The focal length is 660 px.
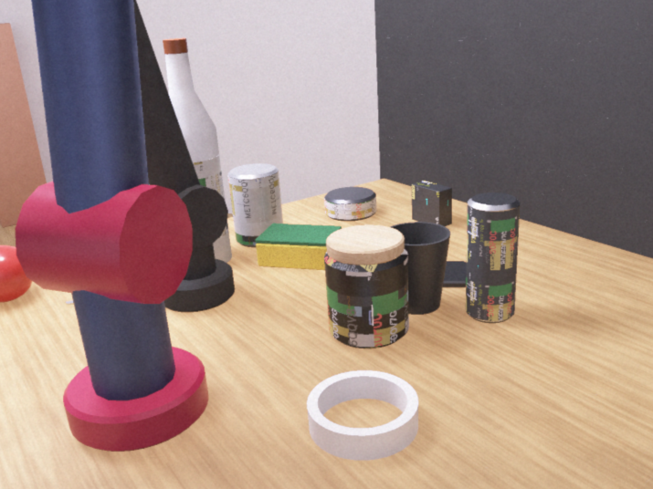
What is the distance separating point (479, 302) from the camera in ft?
2.32

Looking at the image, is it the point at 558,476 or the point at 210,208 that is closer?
the point at 558,476

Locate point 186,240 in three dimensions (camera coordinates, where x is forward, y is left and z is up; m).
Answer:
(0.557, 0.118, 0.003)

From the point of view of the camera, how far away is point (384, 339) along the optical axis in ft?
2.20

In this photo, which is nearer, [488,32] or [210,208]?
[210,208]

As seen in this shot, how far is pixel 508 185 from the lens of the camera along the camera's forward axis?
1.02 m

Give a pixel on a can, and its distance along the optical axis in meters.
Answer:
[350,203], 1.041 meters

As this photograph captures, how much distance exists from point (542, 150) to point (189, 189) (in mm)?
513

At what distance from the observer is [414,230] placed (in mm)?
770

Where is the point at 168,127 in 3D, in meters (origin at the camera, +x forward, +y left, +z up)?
(0.716, 0.171, 0.127)

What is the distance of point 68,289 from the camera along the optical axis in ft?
1.74

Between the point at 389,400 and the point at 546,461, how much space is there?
142 millimetres

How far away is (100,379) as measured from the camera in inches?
21.80

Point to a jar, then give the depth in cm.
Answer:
[367,286], 64.7 cm

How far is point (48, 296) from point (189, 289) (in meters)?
0.22

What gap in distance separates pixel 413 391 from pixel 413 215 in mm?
512

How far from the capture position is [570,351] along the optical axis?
0.65 m

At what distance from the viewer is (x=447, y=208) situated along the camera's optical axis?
1.00 m
